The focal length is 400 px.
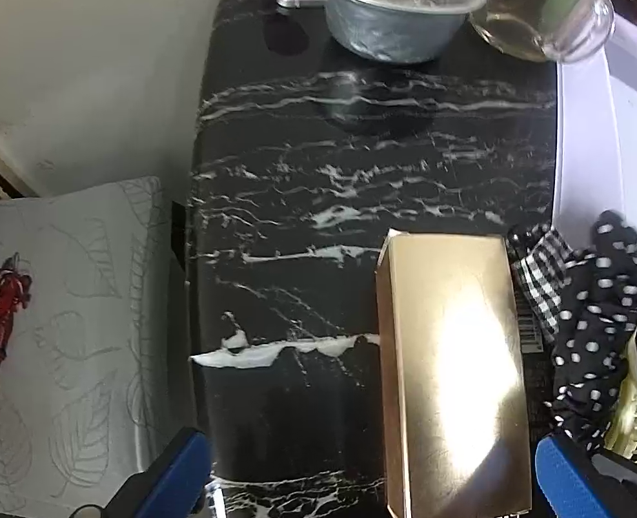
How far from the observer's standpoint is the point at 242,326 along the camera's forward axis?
6.32 inches

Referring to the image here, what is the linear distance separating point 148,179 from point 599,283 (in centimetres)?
56.7

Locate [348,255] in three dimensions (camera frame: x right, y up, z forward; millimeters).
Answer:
(13, 2, 172)

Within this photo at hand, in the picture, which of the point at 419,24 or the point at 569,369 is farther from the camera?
the point at 419,24

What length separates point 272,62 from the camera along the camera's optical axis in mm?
222

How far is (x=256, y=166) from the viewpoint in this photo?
0.625ft

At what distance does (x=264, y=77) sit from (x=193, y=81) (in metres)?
0.32

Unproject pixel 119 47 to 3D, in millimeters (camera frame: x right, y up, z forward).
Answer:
(-255, 271, 401)

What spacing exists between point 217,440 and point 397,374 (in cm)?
8.0

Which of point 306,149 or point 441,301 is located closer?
point 441,301

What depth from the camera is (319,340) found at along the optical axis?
15.8 centimetres

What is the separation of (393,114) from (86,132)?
0.52 m

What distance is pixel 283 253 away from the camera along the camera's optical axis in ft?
0.57

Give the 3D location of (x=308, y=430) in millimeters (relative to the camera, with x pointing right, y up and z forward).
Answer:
(-5, -66, 144)

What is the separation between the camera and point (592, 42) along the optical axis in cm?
16.2

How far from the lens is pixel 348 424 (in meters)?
0.14

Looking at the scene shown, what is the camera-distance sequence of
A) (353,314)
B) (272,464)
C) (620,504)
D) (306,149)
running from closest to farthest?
(620,504), (272,464), (353,314), (306,149)

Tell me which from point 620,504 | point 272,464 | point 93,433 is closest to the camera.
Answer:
point 620,504

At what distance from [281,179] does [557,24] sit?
197mm

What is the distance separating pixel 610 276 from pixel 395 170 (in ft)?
0.38

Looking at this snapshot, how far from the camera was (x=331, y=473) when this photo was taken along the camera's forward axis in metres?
0.14

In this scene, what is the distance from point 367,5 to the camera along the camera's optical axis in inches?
6.65
